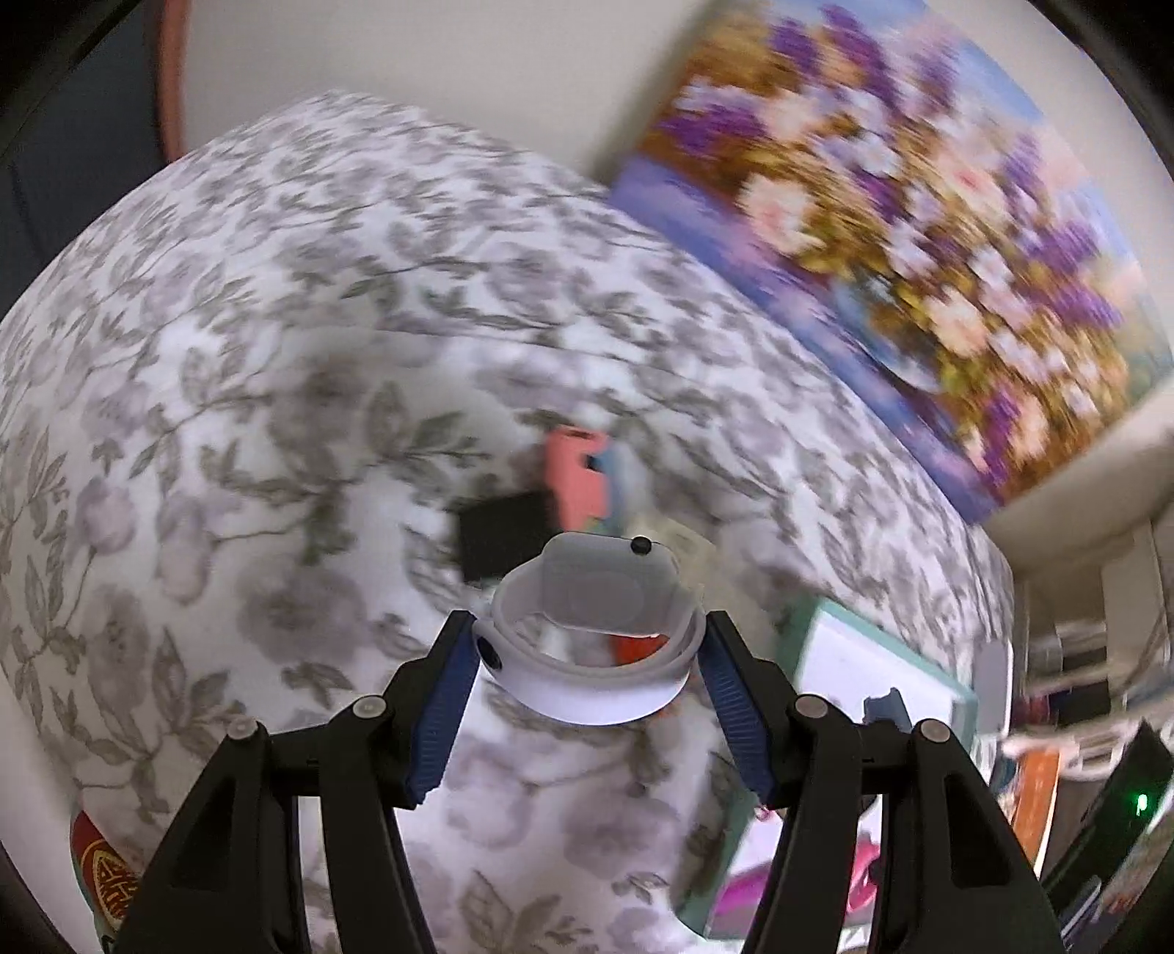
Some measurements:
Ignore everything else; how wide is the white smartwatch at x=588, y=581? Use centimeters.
About 5.6 cm.
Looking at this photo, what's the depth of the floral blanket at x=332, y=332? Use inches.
About 9.3 in.
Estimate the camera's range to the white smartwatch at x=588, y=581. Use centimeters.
About 12.4 cm.
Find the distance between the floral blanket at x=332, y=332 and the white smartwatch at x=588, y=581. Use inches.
About 9.3 in.
